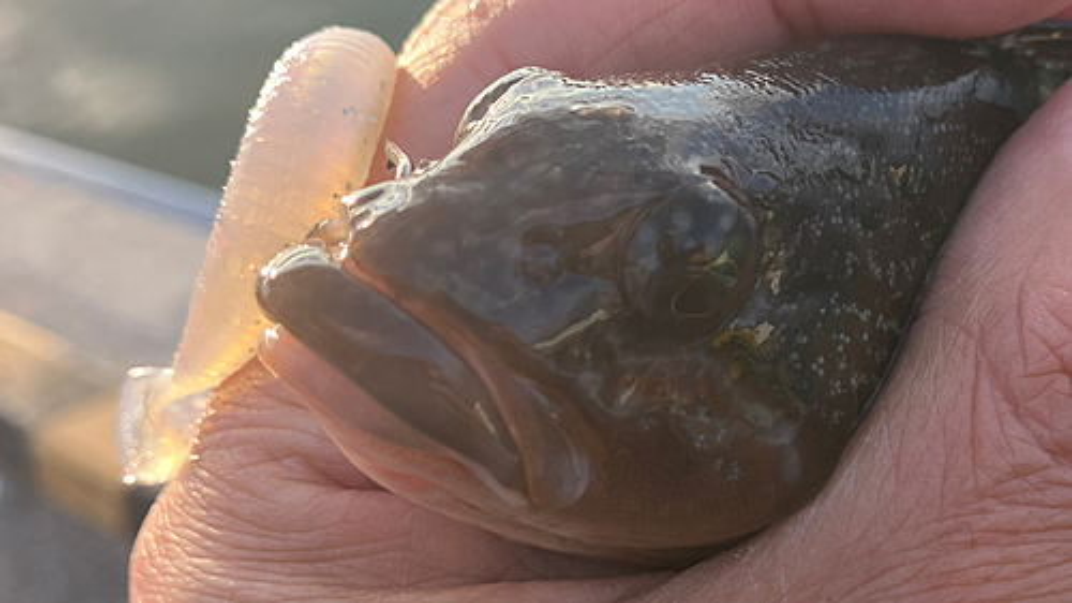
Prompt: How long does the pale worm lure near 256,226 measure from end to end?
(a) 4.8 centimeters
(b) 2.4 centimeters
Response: a

